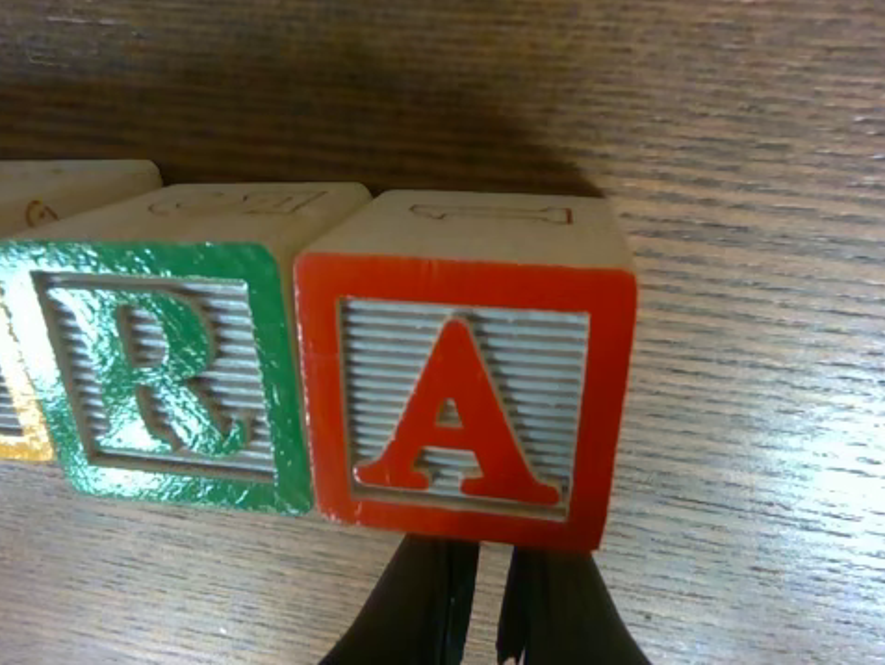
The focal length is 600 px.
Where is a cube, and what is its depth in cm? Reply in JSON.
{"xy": [468, 286], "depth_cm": 5.3}
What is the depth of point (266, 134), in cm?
8.1
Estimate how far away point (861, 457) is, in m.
0.084
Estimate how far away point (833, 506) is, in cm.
8.8
